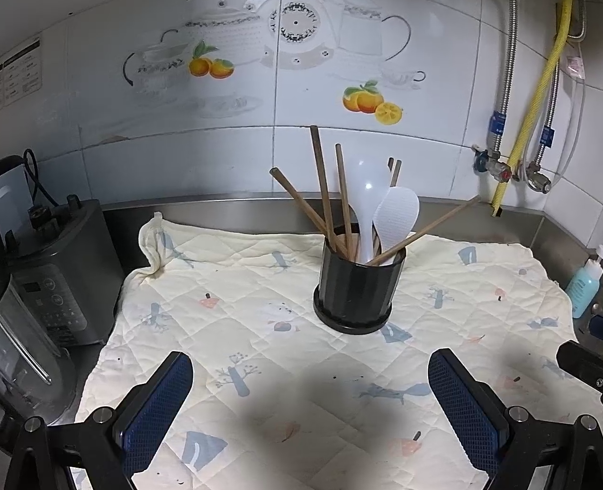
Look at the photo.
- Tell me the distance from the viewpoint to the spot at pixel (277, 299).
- 0.416 metres or so.
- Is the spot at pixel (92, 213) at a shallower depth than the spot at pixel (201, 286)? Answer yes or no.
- Yes.
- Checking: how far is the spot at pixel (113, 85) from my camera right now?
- Around 0.326 metres.
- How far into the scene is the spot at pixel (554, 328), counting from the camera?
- It's 0.358 metres away.
